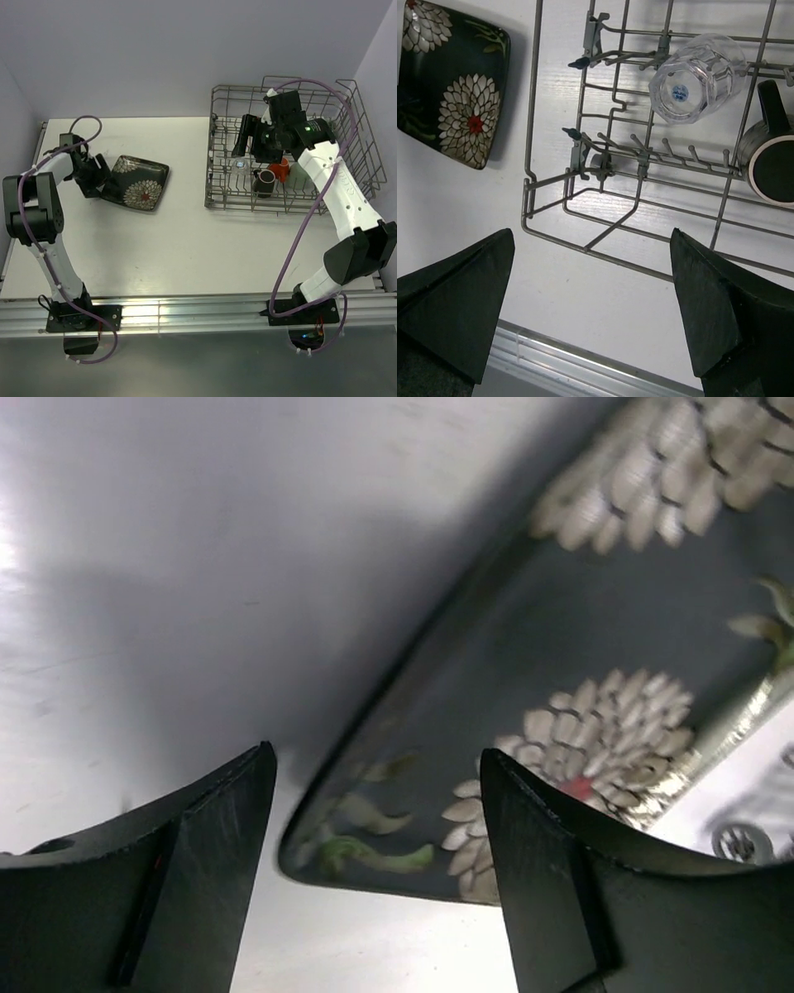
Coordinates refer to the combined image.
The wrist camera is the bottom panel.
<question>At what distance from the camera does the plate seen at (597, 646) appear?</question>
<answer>About 17.1 centimetres</answer>
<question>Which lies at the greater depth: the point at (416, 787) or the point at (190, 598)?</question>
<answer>The point at (416, 787)</answer>
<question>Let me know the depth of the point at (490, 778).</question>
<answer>About 13.4 centimetres</answer>
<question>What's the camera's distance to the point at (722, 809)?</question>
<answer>About 35.4 centimetres</answer>
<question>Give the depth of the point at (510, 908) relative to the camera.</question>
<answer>About 11.1 centimetres</answer>
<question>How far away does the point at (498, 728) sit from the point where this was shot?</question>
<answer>About 17.4 centimetres</answer>
